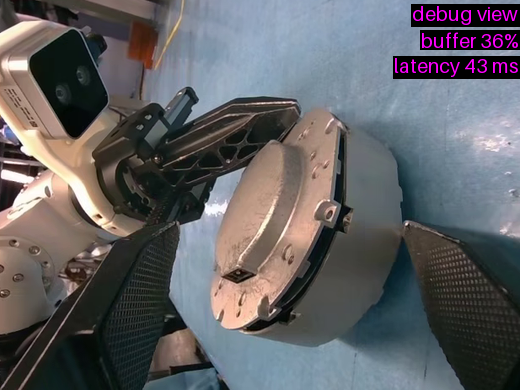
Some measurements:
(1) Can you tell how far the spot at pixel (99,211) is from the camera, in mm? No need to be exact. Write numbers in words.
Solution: one hundred sixty-five millimetres
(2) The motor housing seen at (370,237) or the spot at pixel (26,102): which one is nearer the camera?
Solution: the motor housing seen at (370,237)
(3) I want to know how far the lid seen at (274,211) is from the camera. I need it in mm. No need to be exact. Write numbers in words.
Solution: one hundred millimetres
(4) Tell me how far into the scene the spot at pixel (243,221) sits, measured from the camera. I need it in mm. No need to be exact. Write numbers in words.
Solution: one hundred twenty-five millimetres
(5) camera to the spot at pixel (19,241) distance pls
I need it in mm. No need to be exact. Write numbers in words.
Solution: one hundred ninety millimetres
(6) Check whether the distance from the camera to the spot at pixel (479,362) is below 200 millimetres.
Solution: yep
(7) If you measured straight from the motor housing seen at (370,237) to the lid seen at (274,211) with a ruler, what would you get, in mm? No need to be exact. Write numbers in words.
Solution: twenty-nine millimetres
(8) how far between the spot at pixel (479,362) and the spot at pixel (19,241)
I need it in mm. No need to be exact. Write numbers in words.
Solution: two hundred twenty-two millimetres
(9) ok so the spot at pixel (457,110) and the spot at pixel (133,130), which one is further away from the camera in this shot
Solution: the spot at pixel (133,130)
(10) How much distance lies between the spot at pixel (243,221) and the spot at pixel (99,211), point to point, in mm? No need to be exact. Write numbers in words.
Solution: eighty-five millimetres
